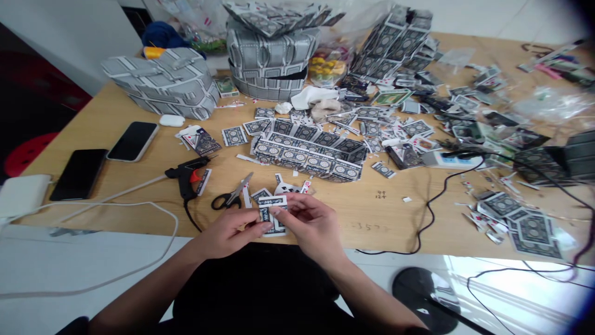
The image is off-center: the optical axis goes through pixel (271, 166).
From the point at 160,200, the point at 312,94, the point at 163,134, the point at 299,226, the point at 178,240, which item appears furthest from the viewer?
the point at 312,94

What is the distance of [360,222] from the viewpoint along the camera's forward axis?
32.7 cm

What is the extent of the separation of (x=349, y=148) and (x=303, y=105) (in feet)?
0.714

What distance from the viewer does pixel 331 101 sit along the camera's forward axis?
1.310ft

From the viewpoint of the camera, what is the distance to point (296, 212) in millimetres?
253

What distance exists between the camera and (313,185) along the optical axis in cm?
35.8

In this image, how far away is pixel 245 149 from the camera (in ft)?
1.283

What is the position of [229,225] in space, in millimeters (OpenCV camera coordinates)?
(-61, 113, 211)

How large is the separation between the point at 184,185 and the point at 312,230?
27.9 centimetres

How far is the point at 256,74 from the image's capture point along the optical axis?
1.233ft

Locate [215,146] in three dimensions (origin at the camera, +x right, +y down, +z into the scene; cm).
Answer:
(-14.4, -6.8, 37.1)

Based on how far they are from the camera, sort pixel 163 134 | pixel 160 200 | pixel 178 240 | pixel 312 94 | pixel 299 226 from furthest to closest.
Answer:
pixel 312 94, pixel 163 134, pixel 160 200, pixel 178 240, pixel 299 226

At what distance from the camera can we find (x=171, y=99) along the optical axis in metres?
0.342

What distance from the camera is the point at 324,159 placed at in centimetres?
31.5

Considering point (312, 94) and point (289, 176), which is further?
point (312, 94)

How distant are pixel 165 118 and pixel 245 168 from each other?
295 mm

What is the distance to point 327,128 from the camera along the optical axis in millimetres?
433

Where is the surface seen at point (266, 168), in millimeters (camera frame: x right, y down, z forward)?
(-13, 6, 369)

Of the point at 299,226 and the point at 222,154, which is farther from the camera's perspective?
the point at 222,154

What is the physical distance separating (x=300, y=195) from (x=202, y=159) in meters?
0.255

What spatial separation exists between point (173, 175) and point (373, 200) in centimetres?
47.7

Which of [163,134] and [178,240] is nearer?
[178,240]

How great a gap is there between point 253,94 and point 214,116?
15.4 centimetres
